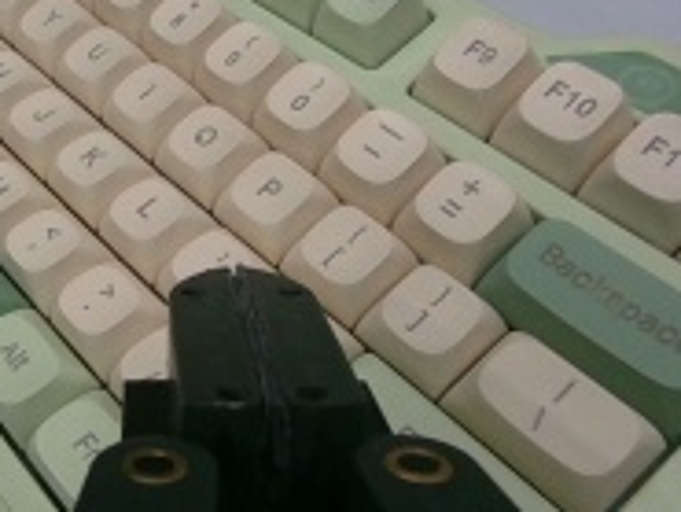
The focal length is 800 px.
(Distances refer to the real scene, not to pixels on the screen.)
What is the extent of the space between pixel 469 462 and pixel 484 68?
0.101 m

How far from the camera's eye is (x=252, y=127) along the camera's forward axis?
6.49 inches

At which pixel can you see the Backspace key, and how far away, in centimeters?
[616,325], 13.1 centimeters

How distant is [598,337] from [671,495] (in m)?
0.024

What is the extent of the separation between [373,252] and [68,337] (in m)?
0.056

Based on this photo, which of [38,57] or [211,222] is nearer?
[211,222]

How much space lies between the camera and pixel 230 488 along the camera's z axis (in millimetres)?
75

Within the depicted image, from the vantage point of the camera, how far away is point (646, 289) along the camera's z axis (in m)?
0.134

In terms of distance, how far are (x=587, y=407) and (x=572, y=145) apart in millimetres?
47

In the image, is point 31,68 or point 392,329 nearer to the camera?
point 392,329

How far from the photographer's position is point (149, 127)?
0.162 meters

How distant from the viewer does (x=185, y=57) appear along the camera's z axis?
0.172 m

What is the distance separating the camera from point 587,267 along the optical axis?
0.449 ft

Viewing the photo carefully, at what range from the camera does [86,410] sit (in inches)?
5.04

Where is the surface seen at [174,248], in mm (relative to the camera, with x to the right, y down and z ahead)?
(-31, -1, 146)

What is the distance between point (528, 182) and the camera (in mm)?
154

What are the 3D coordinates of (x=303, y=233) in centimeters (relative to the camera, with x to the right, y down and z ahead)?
(-0.7, -0.4, 14.8)

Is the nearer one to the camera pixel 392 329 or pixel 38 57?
pixel 392 329
